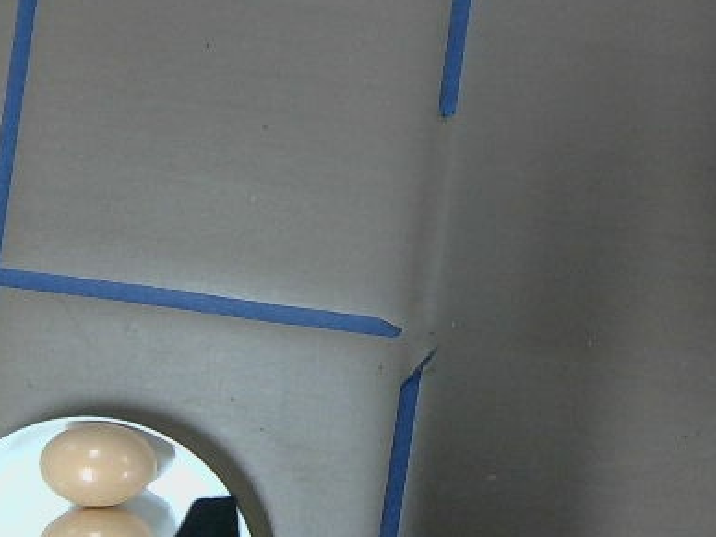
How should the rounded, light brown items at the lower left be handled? They should be grasped gently, as they appear to be eggs and may crack under pressure.
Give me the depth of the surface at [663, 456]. It's 454 millimeters away.
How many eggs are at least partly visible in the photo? Two
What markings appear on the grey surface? Blue strips resembling tape
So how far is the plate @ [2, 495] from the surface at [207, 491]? Straight line: 112 millimeters.
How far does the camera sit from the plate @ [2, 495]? 478 millimeters from the camera.
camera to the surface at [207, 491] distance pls Estimated at 464 millimeters.
